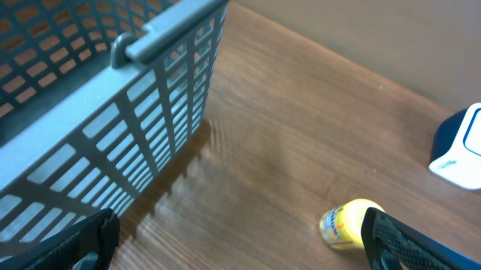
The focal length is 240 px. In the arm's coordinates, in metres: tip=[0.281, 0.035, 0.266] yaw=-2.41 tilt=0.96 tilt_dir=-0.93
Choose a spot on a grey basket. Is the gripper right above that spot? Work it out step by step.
Grey basket: at (107, 130)
Where the gripper would land: (213, 254)
Error right in the image ≈ -0.084 m
Error up in the image ≈ 0.066 m
Image right, in the arm's axes = (cos(yaw), sin(yaw)) = (cos(-2.41), sin(-2.41)) = (-0.744, -0.668)
Image up, in the arm's axes = (-sin(yaw), cos(yaw)) = (0.668, -0.744)
Move = error right * image right + error up * image up = -0.084 * (-0.744, -0.668) + 0.066 * (0.668, -0.744) = (0.107, 0.007) m
New position = tip + move = (0.281, 0.035) + (0.107, 0.007) = (0.388, 0.042) m
Distance to move = sqrt(0.107^2 + 0.007^2) = 0.107 m
Lined up (within 0.02 m)? 0.107 >= 0.02, so no
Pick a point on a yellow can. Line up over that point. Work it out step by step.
Yellow can: at (341, 220)
Where the gripper would land: (213, 254)
Error right in the image ≈ 0.157 m
Error up in the image ≈ 0.037 m
Image right, in the arm's axes = (cos(yaw), sin(yaw)) = (cos(-2.41), sin(-2.41)) = (-0.744, -0.668)
Image up, in the arm's axes = (-sin(yaw), cos(yaw)) = (0.668, -0.744)
Move = error right * image right + error up * image up = 0.157 * (-0.744, -0.668) + 0.037 * (0.668, -0.744) = (-0.092, -0.132) m
New position = tip + move = (0.281, 0.035) + (-0.092, -0.132) = (0.189, -0.097) m
Distance to move = sqrt((-0.092)^2 + (-0.132)^2) = 0.161 m
Lined up already (within 0.02 m)? 0.161 >= 0.02, so no
